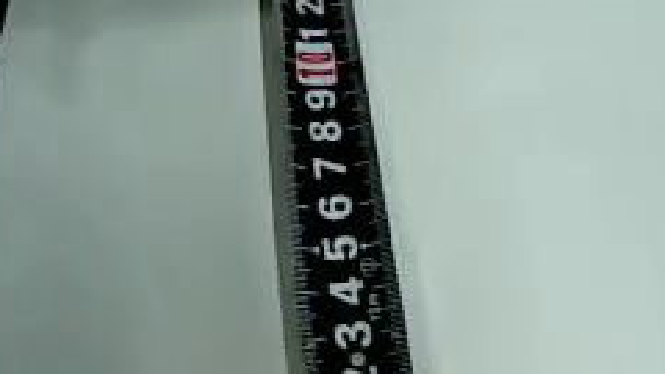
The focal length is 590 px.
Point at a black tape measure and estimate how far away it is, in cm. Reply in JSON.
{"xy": [347, 317], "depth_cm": 11.6}
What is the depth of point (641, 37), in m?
0.164
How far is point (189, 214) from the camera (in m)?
0.142
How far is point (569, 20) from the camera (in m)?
0.166
